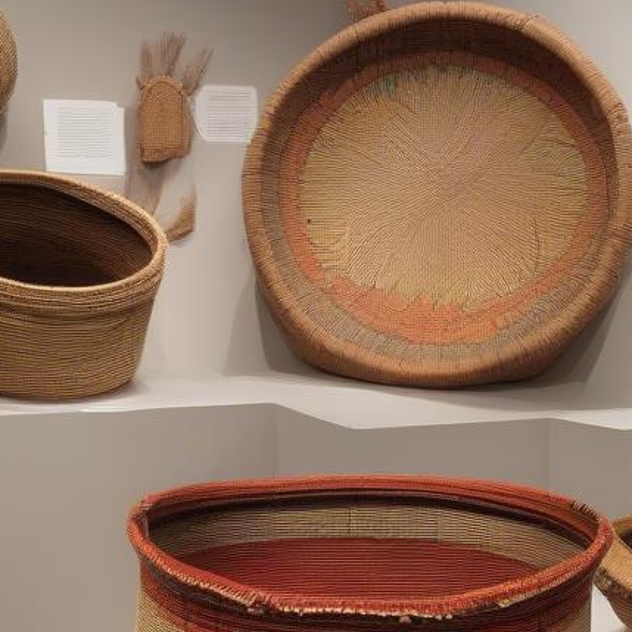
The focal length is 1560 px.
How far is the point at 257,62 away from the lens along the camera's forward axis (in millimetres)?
3262

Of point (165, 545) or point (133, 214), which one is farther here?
point (133, 214)

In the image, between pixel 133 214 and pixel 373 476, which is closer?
pixel 373 476

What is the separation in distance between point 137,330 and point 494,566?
3.81 feet

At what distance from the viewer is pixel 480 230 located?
3.04 metres

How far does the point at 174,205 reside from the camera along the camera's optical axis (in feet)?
10.4

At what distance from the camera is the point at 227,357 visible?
322cm

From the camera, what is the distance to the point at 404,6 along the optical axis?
3275 mm

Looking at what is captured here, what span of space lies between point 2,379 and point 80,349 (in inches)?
5.3

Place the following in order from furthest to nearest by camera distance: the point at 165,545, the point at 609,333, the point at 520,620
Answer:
the point at 609,333
the point at 165,545
the point at 520,620

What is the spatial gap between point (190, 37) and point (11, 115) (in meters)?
0.41

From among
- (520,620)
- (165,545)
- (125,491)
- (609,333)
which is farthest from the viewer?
(609,333)

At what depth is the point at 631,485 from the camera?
254 cm

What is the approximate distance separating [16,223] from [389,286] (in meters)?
0.73

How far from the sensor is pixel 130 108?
3.11 m

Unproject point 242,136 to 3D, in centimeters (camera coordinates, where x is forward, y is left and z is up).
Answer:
(324, 15, 36)

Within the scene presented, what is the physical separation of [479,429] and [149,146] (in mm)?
930

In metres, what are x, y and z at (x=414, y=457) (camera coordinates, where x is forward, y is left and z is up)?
(2.49, -0.16, -0.22)

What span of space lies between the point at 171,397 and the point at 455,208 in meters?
0.76

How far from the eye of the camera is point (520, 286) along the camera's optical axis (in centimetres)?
298

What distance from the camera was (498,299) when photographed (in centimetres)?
299

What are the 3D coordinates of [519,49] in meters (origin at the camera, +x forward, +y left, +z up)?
(3.02, -0.37, 0.49)

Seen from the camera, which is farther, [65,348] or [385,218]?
[385,218]
